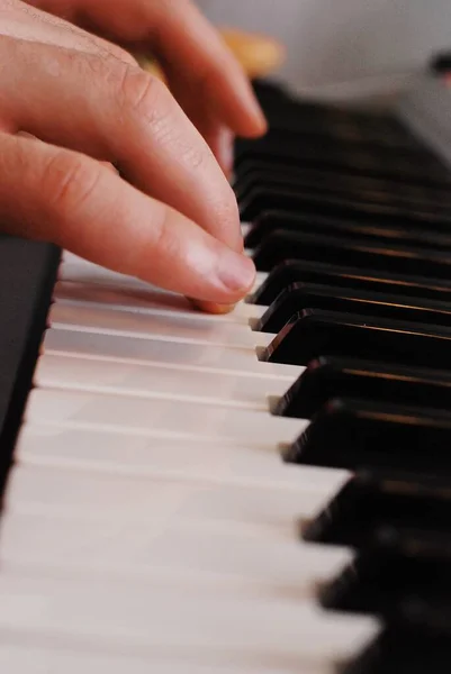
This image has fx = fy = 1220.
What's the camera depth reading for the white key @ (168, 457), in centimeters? 19.1
